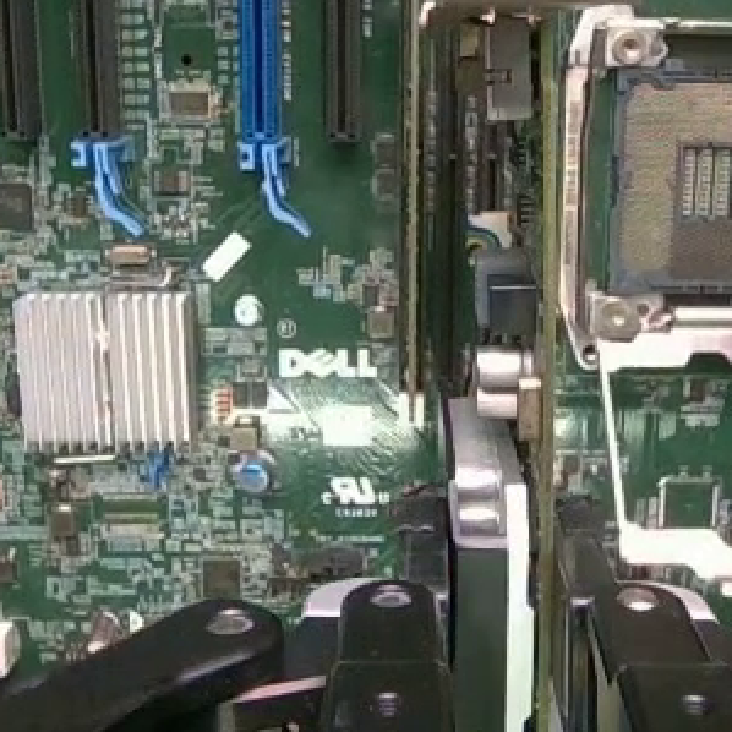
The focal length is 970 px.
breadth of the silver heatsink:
0.046 meters
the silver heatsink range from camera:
0.254 meters
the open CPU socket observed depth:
0.254 meters
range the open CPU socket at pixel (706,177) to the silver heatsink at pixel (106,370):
0.166 meters
